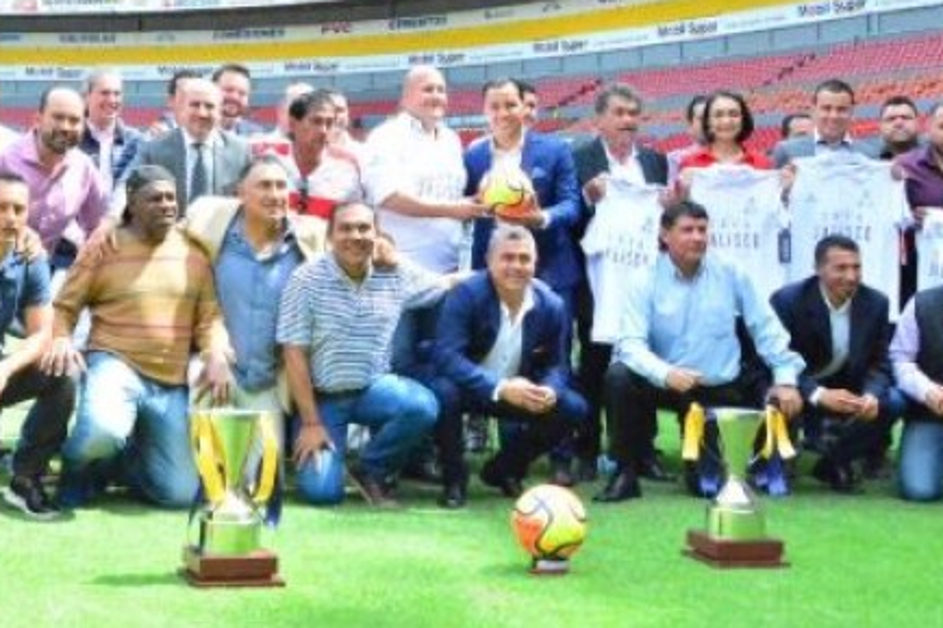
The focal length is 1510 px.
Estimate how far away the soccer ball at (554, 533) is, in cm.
497.7
